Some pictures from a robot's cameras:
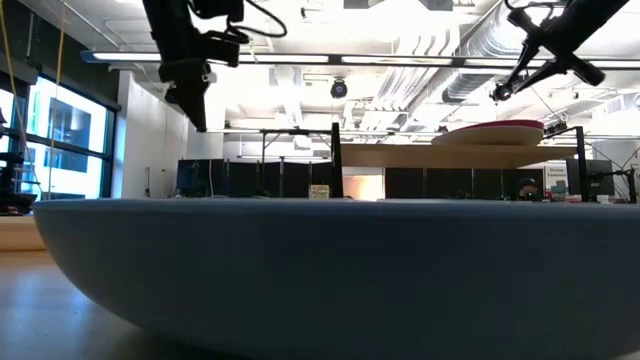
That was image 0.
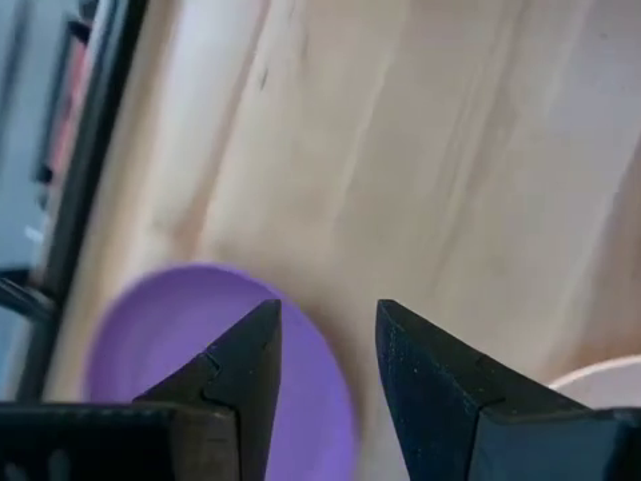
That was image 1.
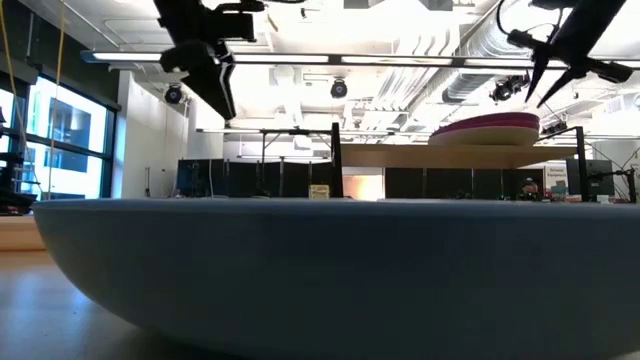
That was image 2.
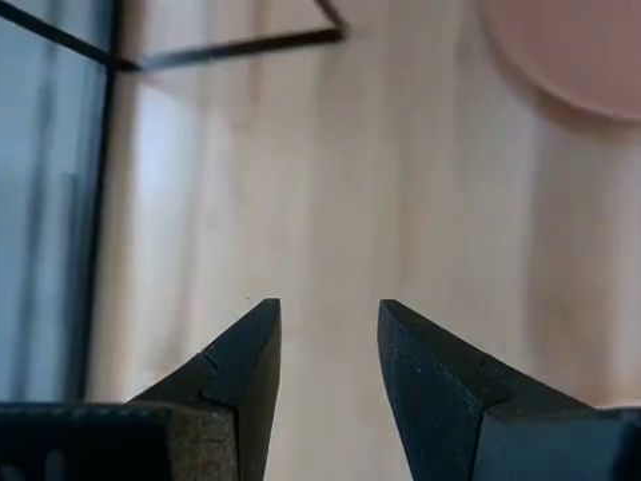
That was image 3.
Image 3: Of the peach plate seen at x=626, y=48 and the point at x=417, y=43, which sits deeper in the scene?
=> The point at x=417, y=43
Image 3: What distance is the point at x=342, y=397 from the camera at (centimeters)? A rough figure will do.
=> 28 centimeters
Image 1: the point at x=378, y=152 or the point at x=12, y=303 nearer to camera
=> The point at x=378, y=152
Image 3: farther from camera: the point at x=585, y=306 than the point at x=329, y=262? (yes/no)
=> No
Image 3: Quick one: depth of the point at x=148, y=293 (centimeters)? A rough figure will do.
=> 34 centimeters
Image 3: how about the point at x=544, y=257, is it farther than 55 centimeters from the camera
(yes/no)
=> No
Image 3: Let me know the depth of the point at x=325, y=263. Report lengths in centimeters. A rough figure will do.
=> 29 centimeters
